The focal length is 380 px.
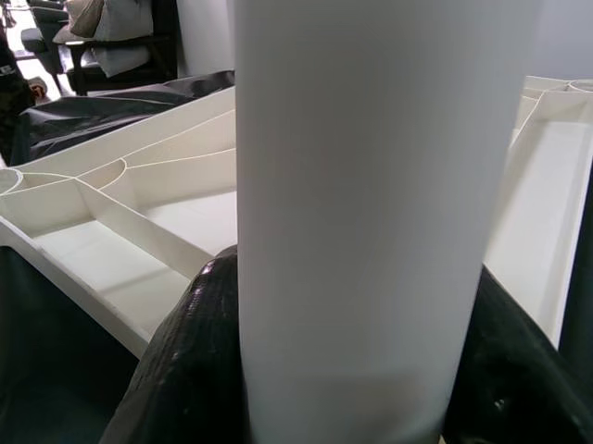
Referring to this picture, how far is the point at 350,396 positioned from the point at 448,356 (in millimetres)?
16

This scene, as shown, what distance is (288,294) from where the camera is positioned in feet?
0.18

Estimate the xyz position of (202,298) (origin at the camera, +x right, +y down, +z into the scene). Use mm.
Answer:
(-16, 14, 64)

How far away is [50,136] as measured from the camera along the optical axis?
0.38 meters

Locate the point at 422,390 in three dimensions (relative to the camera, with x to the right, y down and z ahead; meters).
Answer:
(0.019, 0.026, 0.057)

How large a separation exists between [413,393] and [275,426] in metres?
0.02

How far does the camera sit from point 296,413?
0.06 metres

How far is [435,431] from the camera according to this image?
0.06 meters

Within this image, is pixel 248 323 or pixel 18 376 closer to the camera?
pixel 248 323

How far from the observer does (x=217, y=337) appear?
58mm

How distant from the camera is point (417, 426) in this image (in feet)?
0.19

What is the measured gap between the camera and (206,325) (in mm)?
59

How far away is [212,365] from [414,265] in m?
0.03

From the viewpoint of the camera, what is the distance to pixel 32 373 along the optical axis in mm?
176

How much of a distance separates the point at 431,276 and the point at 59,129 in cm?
45.3

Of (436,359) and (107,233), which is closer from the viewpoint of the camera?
(436,359)

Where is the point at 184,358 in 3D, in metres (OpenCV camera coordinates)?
(-0.016, 0.021, 0.055)

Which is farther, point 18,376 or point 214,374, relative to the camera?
point 18,376

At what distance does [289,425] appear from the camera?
0.06m
